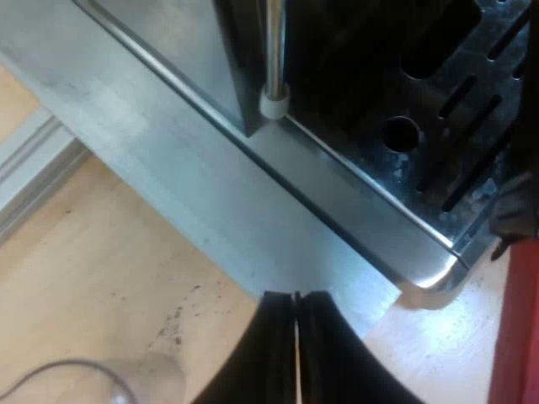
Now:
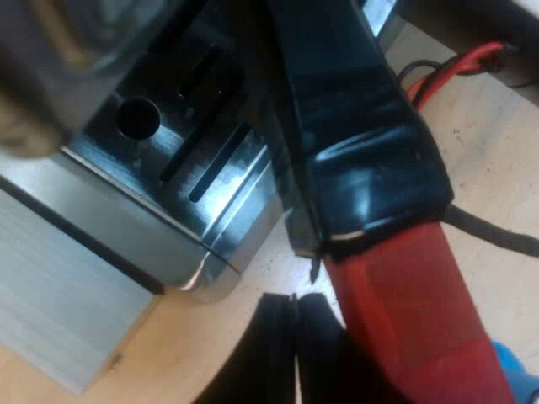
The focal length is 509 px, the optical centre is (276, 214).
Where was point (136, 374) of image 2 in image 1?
hidden
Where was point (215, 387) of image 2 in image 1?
on the gripper
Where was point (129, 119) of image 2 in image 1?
[392, 134]
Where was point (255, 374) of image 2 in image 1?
on the gripper
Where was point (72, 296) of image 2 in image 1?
[331, 281]
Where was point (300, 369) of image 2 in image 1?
on the gripper
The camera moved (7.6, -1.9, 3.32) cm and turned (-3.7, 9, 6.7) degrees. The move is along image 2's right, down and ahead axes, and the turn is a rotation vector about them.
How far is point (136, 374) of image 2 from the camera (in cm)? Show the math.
Match in image 1: hidden, so can't triangulate
Estimated depth ≈ 26.2 cm
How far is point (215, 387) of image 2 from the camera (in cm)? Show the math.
Match in image 1: it moves with the camera, so can't triangulate
Estimated depth ≈ 7.9 cm
